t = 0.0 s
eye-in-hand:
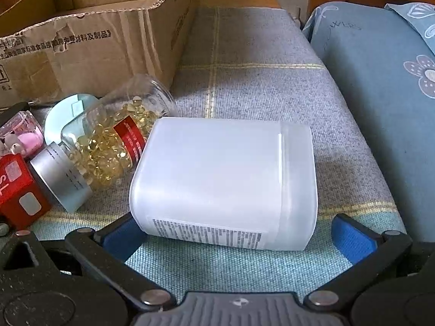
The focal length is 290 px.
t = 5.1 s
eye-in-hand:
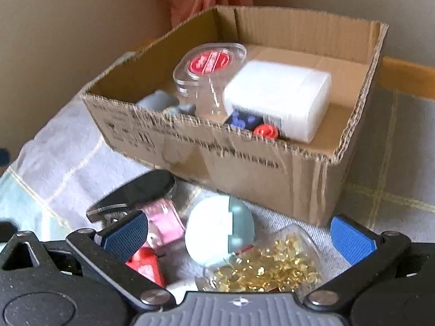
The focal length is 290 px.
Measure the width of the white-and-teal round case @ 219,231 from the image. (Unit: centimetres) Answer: 5.5
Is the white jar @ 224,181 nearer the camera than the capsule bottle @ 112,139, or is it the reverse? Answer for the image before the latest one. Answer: white jar
